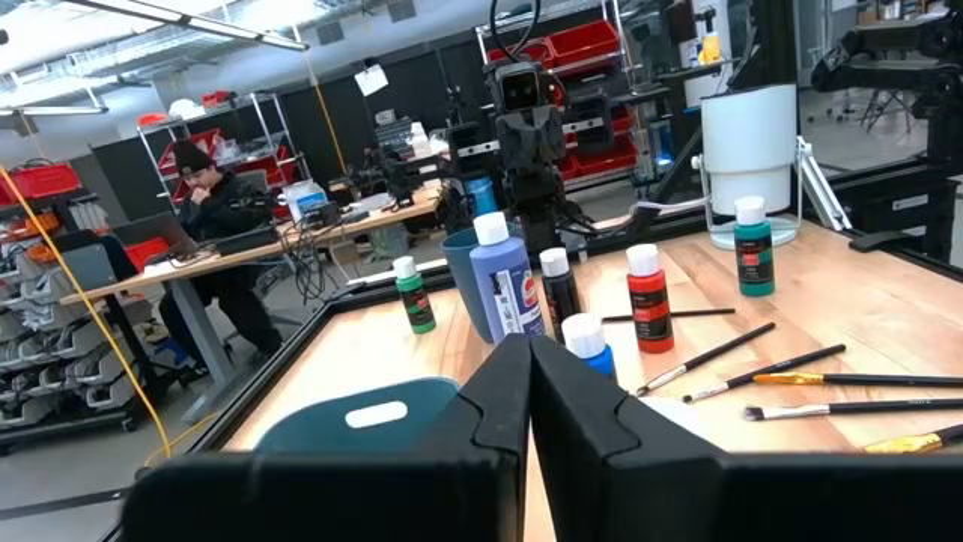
Input: How would the fingertips need to move, in centimeters along the camera axes x right, y down, z forward, to reach the blue bottle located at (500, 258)? Give x, y, z.
Output: (0.2, -3.3, 30.3)
